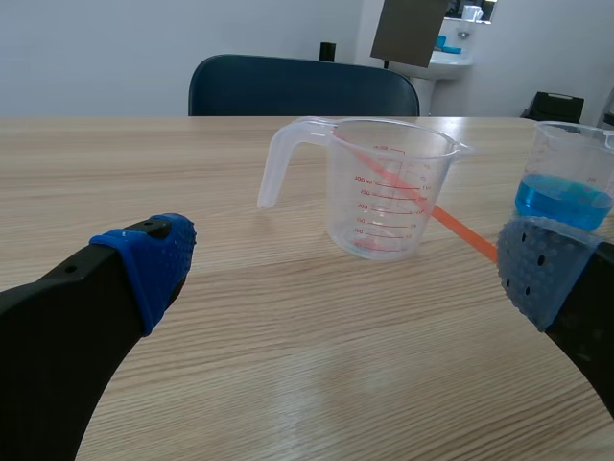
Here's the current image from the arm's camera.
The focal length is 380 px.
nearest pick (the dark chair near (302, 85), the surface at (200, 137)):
the surface at (200, 137)
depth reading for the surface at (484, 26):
201.1 centimeters
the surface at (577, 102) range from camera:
215.6 centimeters
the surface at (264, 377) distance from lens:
18.6 centimeters
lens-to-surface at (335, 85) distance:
73.3 centimeters
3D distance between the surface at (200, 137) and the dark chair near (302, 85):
29.6 centimeters
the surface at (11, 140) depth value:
42.3 centimeters
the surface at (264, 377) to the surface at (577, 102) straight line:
265.5 centimeters
